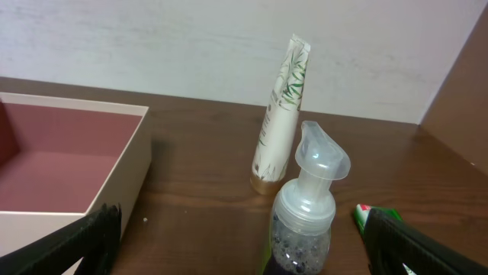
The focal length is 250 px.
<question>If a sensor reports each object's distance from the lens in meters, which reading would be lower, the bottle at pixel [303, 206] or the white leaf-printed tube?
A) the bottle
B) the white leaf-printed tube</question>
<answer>A)</answer>
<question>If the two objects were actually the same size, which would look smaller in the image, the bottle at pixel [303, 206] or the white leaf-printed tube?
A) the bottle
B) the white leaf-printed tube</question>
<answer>B)</answer>
